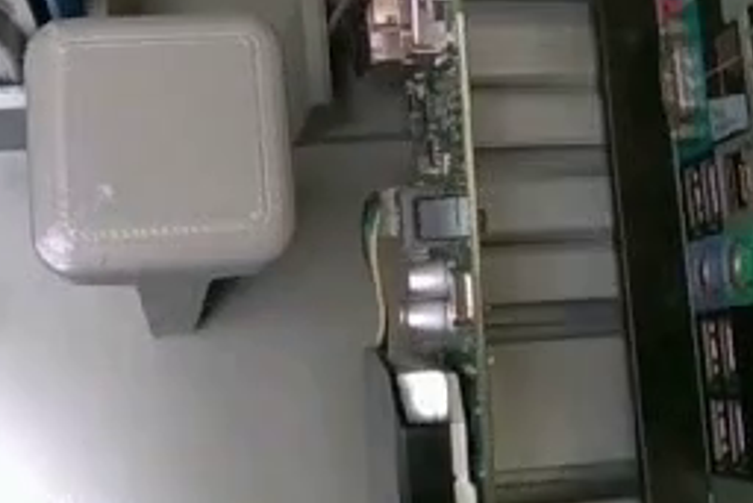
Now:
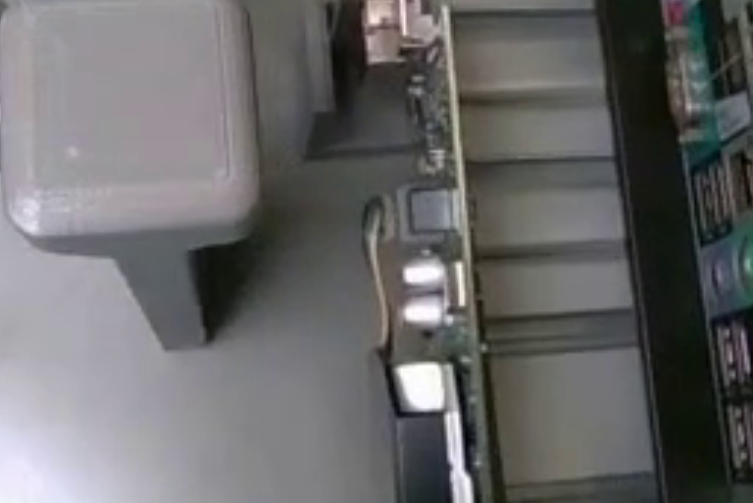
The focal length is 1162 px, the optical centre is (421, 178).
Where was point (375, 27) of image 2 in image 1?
[380, 25]
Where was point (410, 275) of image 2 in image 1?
[415, 281]
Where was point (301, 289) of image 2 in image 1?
[290, 276]
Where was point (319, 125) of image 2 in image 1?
[314, 114]
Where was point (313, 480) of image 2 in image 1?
[300, 467]
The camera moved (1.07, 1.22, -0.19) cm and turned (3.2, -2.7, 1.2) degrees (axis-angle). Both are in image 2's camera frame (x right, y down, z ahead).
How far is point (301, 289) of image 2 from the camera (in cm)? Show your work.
In image 1: (290, 276)
Lens distortion: small
With the camera's turn undone = (290, 276) rotated by (-3.2, 2.7, -1.2) degrees = (347, 343)
Parallax in y = 343 − 289 = 54 px
Pixels from centre = 343 − 178 = 165 px
Depth = (focal length × move down − pixels from centre × move ahead) / parallax = (1162 × 1.22 − 165 × (-0.19)) / 54 = (1417.64 − (-31.35)) / 54 = 1448.99 / 54 = 26.8 cm
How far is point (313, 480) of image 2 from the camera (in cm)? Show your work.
In image 1: (300, 467)
Lens distortion: small
With the camera's turn undone = (300, 467) rotated by (-3.2, 2.7, -1.2) degrees = (360, 538)
Parallax in y = 538 − 480 = 58 px
Pixels from centre = 538 − 178 = 360 px
Depth = (focal length × move down − pixels from centre × move ahead) / parallax = (1162 × 1.22 − 360 × (-0.19)) / 58 = (1417.64 − (-68.4)) / 58 = 1486.04 / 58 = 25.6 cm
